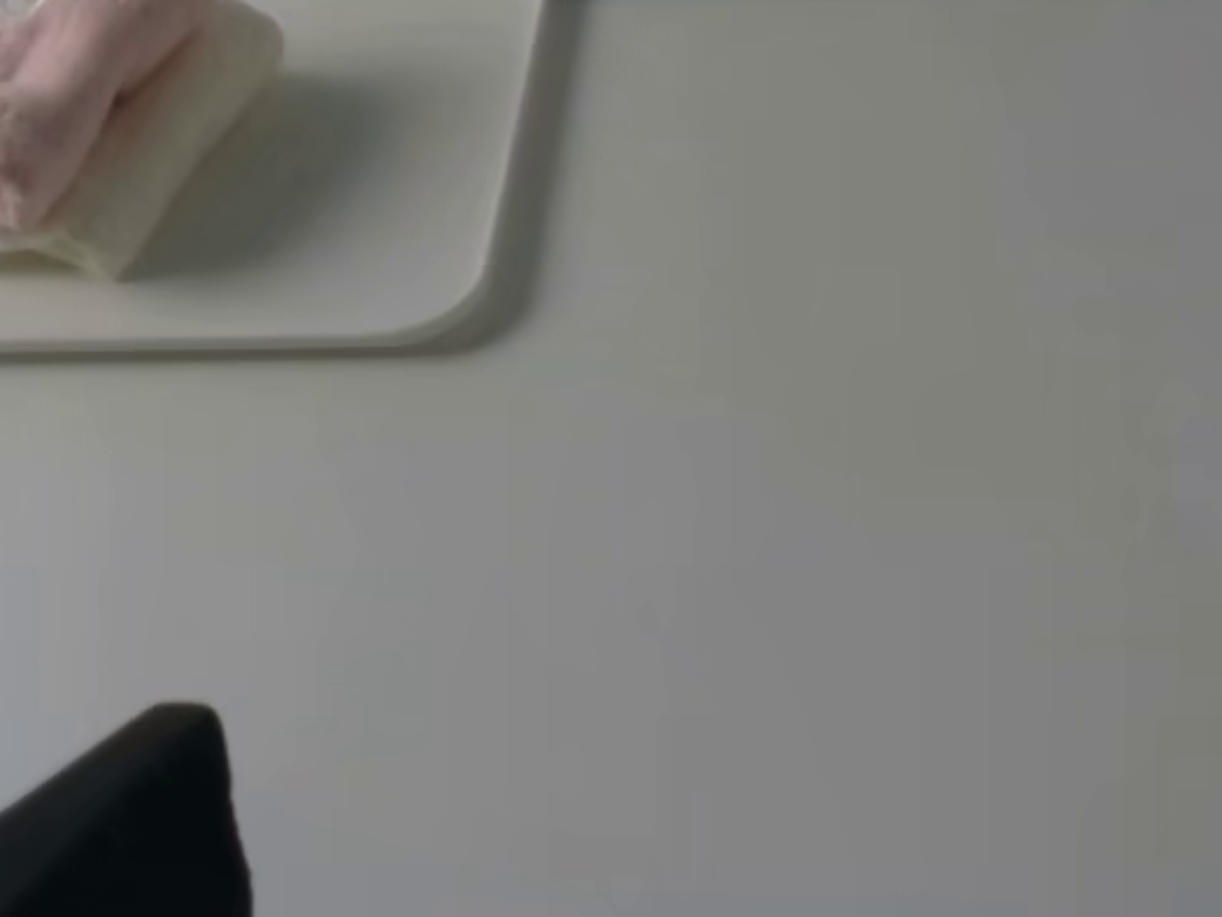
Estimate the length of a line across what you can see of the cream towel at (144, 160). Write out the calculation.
Real size ~ 12.9 cm
Endpoints: (41, 266), (275, 26)
Apparent size = sqrt((275 - 41)**2 + (266 - 26)**2) = 335 px
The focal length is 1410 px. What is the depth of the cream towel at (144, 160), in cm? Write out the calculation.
Depth = focal length * real size / apparent size = 1410 * 12.9 / 335 = 54.3 cm
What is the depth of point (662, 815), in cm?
38.4
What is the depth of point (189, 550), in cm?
44.5
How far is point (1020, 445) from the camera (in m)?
0.459
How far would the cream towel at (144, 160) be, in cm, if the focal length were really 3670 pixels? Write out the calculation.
Depth = focal length * real size / apparent size = 3670 * 12.9 / 335 = 141.3 cm
